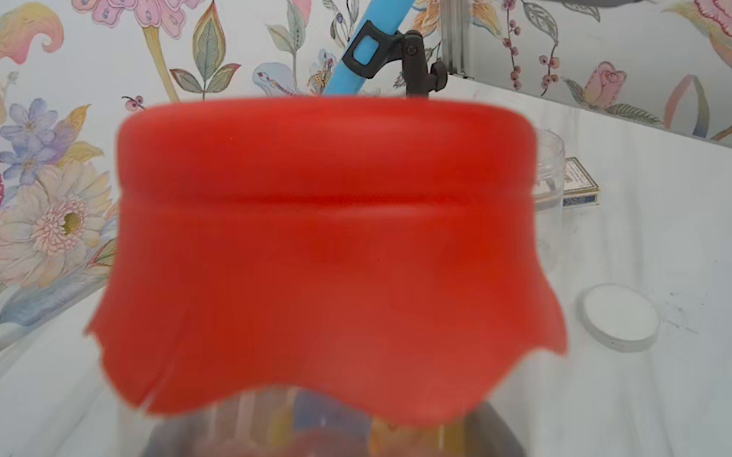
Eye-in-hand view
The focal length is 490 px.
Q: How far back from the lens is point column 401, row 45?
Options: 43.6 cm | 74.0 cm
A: 43.6 cm
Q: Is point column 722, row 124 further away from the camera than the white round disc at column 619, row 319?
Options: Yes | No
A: Yes
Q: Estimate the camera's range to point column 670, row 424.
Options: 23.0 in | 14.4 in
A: 14.4 in
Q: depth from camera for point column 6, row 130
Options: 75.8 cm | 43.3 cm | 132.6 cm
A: 43.3 cm
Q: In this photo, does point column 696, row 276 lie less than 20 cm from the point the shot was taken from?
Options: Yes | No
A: No
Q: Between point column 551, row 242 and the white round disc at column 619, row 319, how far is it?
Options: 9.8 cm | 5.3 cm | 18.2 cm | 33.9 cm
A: 9.8 cm
